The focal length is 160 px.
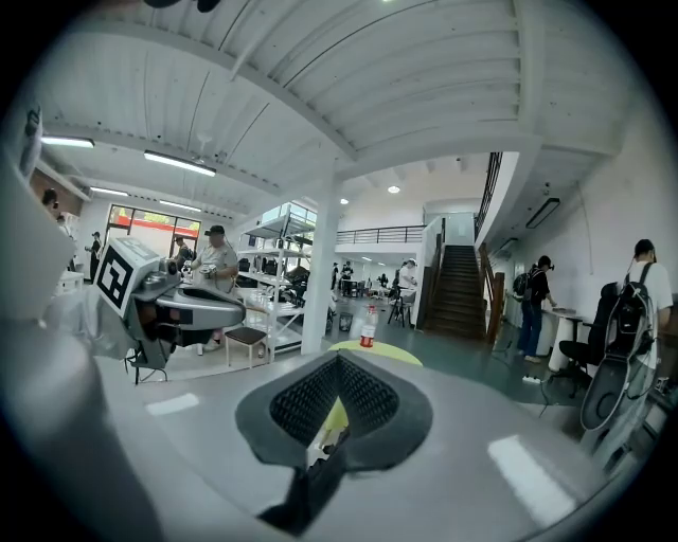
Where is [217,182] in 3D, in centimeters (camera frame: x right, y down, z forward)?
(-270.2, -196.9, 278.9)

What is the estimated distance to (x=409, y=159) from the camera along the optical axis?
1.535 m

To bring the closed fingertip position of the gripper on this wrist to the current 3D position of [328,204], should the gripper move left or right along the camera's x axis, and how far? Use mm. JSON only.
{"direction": "left", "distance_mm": 127}

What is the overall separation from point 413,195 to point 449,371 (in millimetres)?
7665

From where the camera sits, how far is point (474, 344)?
2.114 metres

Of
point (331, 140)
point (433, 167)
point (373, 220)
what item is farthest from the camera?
point (373, 220)

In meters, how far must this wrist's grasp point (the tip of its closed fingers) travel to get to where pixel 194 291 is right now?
0.230

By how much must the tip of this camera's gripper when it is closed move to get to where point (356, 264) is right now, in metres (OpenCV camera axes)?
(1.040, -0.427, 9.103)

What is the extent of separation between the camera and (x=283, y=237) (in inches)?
71.92

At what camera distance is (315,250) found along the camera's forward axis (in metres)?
2.154

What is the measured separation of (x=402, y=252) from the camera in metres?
7.137

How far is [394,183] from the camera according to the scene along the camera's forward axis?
23.770 ft

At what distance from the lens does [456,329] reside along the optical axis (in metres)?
2.673

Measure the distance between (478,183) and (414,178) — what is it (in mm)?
2963

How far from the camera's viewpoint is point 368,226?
27.244 ft

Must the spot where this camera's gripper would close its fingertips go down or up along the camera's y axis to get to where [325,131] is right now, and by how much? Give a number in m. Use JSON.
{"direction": "up", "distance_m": 1.607}

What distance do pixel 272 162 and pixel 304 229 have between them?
1.261 m

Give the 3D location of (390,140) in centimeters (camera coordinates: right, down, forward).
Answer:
(61.3, -155.1, 153.5)

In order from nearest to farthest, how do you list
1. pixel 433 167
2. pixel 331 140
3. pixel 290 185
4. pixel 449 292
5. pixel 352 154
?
1. pixel 331 140
2. pixel 352 154
3. pixel 290 185
4. pixel 449 292
5. pixel 433 167

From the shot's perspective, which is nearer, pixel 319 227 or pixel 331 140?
pixel 331 140

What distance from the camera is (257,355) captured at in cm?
178.9

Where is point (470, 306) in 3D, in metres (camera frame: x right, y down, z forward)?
(3.064, 0.834, 3.032)

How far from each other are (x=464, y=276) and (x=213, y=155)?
6.506 meters

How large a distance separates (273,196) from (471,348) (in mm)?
4824

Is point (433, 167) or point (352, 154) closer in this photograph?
point (352, 154)

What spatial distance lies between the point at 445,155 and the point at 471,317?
3.208 meters

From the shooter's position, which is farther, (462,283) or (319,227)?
(462,283)
